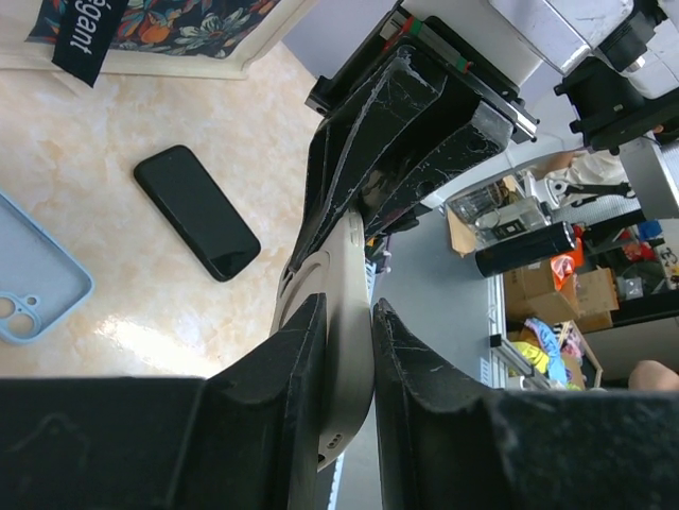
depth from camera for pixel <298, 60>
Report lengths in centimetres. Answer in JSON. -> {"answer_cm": 71.2}
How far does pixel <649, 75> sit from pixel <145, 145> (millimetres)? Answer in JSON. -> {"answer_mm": 481}
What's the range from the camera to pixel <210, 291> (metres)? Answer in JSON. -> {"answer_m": 0.441}
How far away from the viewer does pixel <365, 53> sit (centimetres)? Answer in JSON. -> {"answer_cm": 18.6}
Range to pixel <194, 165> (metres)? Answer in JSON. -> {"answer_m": 0.462}
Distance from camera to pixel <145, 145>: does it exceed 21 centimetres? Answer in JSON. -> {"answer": true}
